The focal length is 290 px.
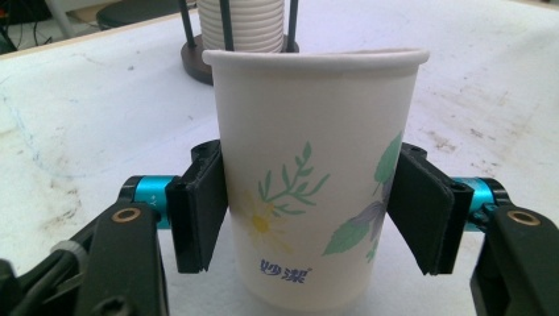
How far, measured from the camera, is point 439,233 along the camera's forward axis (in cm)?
6.9

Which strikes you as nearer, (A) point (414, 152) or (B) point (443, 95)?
(A) point (414, 152)

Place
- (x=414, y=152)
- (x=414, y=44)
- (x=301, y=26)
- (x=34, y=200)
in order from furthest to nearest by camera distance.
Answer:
1. (x=301, y=26)
2. (x=414, y=44)
3. (x=34, y=200)
4. (x=414, y=152)

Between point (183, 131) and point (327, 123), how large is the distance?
0.499ft

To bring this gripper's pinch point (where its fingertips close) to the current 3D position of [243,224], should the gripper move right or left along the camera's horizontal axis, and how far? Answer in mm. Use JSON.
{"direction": "left", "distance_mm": 20}

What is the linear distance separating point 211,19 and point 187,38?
0.165ft

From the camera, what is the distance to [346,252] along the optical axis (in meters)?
0.08

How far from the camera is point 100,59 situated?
0.27m

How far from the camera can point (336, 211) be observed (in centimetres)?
7.2

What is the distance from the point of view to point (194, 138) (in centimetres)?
18.9

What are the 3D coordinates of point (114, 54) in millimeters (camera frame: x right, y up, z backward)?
(-161, 100, -276)

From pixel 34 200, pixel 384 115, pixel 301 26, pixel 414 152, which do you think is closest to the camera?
pixel 384 115

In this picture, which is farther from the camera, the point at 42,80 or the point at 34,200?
the point at 42,80

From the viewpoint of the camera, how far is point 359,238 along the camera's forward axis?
0.262 feet

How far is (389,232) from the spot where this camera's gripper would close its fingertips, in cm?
6.0

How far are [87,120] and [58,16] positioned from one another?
158.8cm

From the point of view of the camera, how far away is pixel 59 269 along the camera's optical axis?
0.198 ft

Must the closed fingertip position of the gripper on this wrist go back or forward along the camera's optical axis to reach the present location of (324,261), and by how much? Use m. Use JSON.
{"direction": "back", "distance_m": 0.034}

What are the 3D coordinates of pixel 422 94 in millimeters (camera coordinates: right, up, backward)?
(117, 52, -234)

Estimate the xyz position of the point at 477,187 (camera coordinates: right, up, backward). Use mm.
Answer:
(51, -8, -73)

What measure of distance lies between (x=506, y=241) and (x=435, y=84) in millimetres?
224

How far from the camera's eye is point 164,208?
7.4 cm

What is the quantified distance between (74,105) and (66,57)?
0.09 m

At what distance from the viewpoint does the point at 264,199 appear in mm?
75

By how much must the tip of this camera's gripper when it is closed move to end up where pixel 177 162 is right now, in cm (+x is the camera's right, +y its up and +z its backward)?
(-7.2, 0.5, -6.0)

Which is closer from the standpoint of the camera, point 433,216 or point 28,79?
point 433,216

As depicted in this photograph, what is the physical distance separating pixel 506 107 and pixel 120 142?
28.6cm
